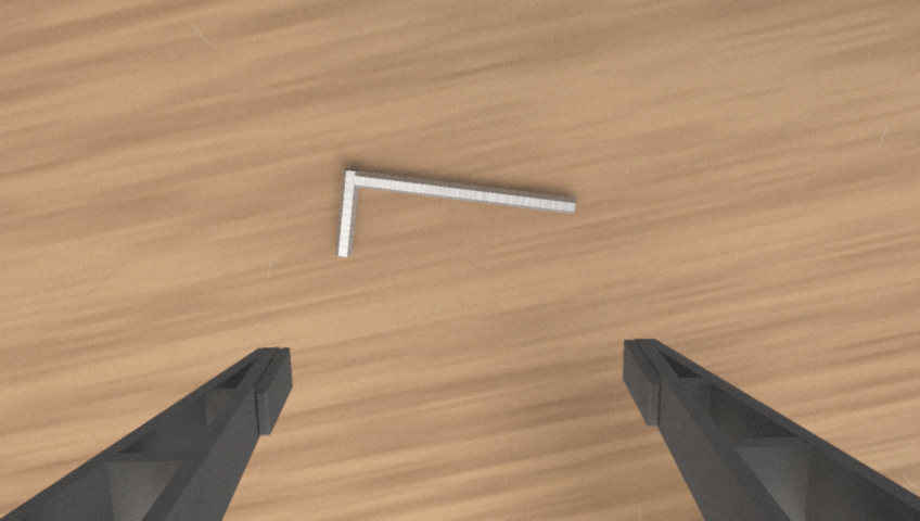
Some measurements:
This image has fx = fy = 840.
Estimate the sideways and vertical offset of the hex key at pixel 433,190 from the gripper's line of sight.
Left: 0.6 centimetres and up: 1.9 centimetres
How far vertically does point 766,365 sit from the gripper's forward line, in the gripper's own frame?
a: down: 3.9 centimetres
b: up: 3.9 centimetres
a
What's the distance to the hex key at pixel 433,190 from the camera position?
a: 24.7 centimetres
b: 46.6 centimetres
a
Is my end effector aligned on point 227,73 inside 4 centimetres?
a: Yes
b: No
b
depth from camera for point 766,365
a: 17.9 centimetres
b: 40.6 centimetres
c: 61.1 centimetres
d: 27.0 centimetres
d
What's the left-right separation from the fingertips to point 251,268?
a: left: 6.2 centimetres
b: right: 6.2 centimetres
a
